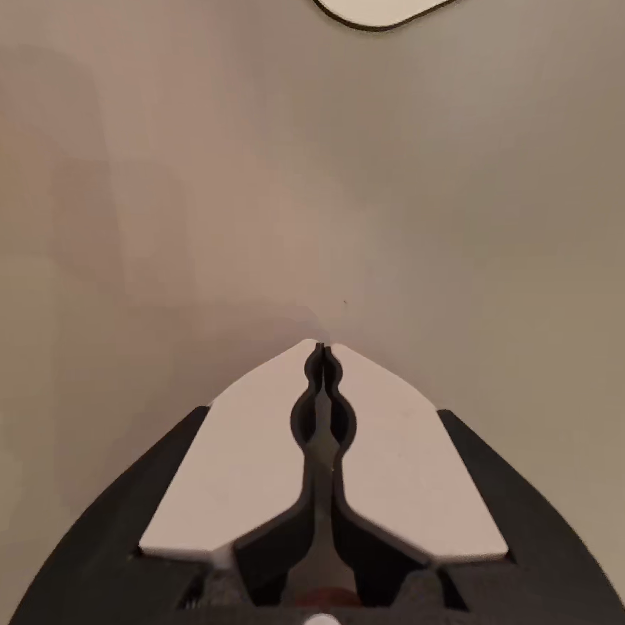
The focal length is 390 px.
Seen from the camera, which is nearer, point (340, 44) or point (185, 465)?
point (185, 465)

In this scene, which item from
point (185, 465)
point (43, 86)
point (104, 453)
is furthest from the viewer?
point (43, 86)

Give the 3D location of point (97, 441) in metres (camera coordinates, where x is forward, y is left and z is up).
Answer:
(0.131, 0.075, -0.046)

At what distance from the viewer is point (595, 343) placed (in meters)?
0.17

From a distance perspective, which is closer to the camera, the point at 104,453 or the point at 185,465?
the point at 185,465

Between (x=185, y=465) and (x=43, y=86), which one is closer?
(x=185, y=465)

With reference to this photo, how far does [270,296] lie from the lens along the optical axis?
16.0 cm

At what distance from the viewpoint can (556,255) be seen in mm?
183

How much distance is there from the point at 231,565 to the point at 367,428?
0.134ft

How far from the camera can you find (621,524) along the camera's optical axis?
0.455 feet

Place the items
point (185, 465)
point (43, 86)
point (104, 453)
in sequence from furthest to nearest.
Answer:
1. point (43, 86)
2. point (104, 453)
3. point (185, 465)

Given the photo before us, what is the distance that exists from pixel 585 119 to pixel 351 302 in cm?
16.7

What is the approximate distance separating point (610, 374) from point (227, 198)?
0.595 ft

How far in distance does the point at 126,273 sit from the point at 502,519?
15.0cm

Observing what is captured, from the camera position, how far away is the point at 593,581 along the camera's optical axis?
5.4 centimetres

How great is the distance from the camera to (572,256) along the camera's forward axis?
0.18 meters

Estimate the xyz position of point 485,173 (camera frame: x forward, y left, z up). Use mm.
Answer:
(196, -83, 64)

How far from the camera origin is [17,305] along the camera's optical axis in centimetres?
14.7

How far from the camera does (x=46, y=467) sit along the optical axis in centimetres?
12.7

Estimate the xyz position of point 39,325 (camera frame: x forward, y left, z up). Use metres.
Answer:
(0.145, 0.100, -0.007)

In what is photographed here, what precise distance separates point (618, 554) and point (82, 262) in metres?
0.23

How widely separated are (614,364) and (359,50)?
0.19m

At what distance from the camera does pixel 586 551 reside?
0.06 metres
